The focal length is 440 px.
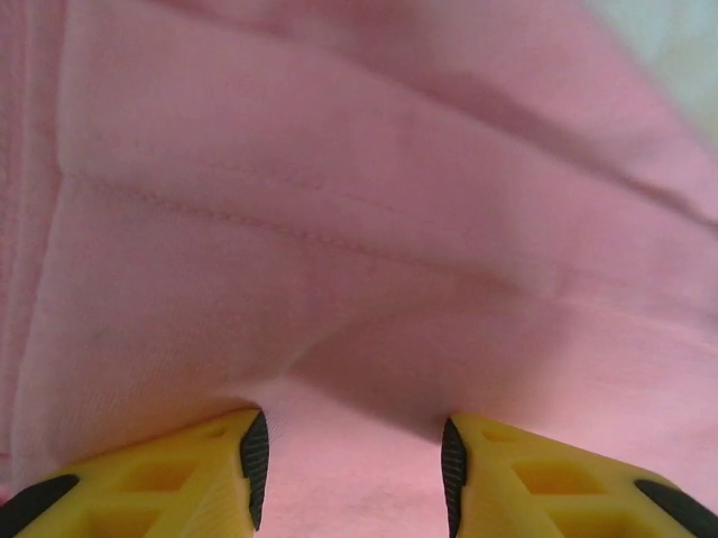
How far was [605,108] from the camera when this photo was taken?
10.7 centimetres

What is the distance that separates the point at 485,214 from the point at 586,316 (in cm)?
4.5

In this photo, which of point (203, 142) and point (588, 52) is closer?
point (203, 142)

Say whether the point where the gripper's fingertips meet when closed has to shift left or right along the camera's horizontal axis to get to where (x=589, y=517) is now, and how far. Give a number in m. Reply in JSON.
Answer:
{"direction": "right", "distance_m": 0.031}

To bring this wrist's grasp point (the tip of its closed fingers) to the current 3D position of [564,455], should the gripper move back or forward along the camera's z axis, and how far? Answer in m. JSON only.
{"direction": "back", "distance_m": 0.022}

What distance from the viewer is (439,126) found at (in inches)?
3.64

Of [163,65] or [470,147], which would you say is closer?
[163,65]

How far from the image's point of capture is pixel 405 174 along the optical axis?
0.302 ft

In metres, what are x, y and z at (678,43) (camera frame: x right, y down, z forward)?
(0.081, -0.057, 0.108)

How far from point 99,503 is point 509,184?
96 millimetres

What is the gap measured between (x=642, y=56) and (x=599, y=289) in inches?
2.30

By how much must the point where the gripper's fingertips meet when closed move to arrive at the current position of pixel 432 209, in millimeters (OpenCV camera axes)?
(16, -48, 1)

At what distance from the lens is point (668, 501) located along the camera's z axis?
0.194 feet

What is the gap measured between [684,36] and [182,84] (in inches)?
4.67

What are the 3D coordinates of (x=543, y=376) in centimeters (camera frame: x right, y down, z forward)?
(5.1, 2.8, 11.7)

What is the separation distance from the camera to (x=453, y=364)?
0.348 feet

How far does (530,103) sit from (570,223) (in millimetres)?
31

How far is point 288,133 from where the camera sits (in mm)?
82

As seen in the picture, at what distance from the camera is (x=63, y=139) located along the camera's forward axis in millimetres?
72

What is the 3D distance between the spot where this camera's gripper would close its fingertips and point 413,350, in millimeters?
23

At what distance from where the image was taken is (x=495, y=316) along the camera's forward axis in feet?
0.35

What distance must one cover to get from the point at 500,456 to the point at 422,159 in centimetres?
5.9

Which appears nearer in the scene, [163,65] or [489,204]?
[163,65]

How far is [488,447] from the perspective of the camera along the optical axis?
0.07 meters

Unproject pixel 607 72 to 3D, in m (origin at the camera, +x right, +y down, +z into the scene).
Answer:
(0.061, -0.048, 0.104)
